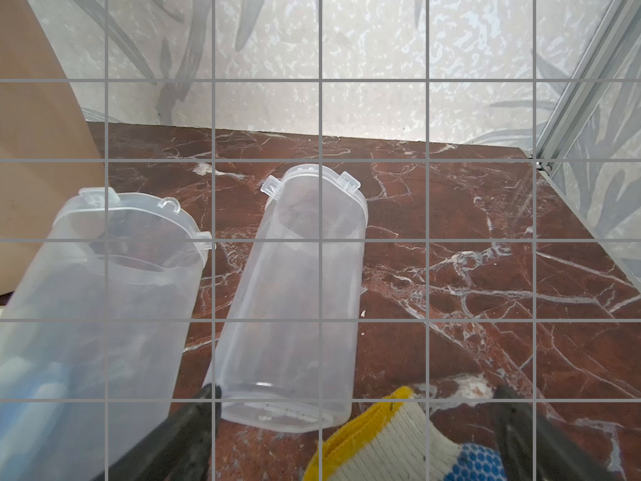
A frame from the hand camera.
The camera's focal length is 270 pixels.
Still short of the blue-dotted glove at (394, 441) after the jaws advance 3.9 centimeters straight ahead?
no
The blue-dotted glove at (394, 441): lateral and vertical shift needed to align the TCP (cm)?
right by 2.1 centimeters; down by 6.5 centimeters
